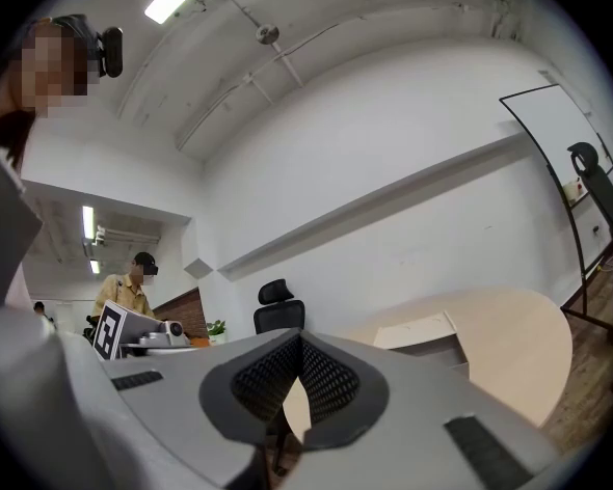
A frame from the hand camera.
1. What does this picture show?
A wide-angle view of a white-walled room with a light wooden table, a black office chair, a whiteboard and people wearing headgear, with a gripper in the foreground.
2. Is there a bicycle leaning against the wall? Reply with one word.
No
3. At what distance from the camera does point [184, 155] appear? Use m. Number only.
1.55
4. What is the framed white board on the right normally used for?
Writing and drawing with markers
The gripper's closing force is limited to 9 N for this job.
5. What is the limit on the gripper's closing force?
The closing force is limited to 9 N.
